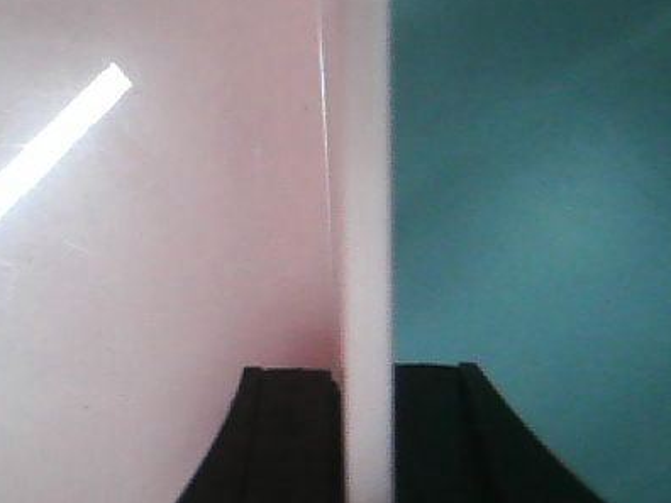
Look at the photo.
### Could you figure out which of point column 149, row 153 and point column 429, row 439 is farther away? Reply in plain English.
In terms of distance to the camera, between point column 149, row 153 and point column 429, row 439 the larger belongs to point column 149, row 153.

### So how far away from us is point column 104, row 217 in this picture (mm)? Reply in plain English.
Point column 104, row 217 sits 175 millimeters from the camera.

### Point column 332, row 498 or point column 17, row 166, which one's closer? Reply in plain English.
Of point column 17, row 166 and point column 332, row 498, the camera is closer to point column 332, row 498.

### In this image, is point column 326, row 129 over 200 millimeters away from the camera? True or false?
False.

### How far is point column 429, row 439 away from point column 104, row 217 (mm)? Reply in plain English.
A string stretched from point column 429, row 439 to point column 104, row 217 would measure 103 millimeters.

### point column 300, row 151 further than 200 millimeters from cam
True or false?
False.

